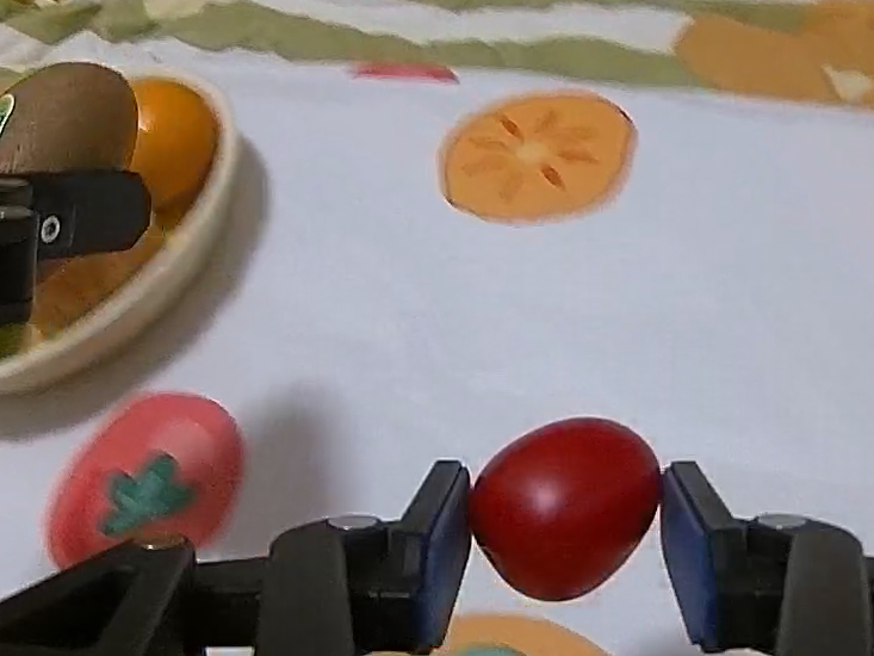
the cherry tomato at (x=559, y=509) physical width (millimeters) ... 31
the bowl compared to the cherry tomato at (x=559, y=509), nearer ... cherry tomato
